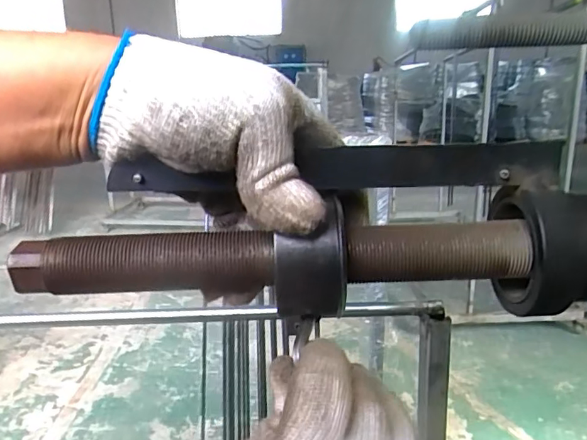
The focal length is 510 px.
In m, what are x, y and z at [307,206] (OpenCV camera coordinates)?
(0.007, -0.006, 0.239)

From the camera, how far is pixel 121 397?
2231 millimetres

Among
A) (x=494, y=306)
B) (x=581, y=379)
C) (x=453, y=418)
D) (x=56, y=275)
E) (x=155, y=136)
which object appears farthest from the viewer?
(x=494, y=306)

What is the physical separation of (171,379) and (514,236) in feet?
7.531

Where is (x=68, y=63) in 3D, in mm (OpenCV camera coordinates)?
(-111, -77, 248)

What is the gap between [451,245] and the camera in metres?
0.265

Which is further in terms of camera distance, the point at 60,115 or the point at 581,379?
the point at 581,379

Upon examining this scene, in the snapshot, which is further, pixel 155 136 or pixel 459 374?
pixel 459 374

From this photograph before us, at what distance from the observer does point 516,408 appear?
6.809 ft

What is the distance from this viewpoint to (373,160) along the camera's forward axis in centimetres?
26.3

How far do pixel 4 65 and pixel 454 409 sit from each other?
7.032 ft

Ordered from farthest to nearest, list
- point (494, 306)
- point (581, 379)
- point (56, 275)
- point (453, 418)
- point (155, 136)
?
1. point (494, 306)
2. point (581, 379)
3. point (453, 418)
4. point (56, 275)
5. point (155, 136)

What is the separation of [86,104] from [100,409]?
2215mm

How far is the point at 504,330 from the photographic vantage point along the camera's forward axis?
2598mm

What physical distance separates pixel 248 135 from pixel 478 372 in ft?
7.777

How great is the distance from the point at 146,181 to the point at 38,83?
0.070 meters

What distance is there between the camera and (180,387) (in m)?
2.280

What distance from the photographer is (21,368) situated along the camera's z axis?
2.482 meters

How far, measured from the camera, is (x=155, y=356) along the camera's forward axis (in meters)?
2.520

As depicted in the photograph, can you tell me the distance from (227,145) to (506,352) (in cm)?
257.4

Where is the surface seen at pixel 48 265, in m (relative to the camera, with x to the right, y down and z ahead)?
(-0.128, 0.024, 0.264)

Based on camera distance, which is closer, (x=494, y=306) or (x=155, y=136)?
(x=155, y=136)

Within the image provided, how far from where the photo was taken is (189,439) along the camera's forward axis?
1933 millimetres
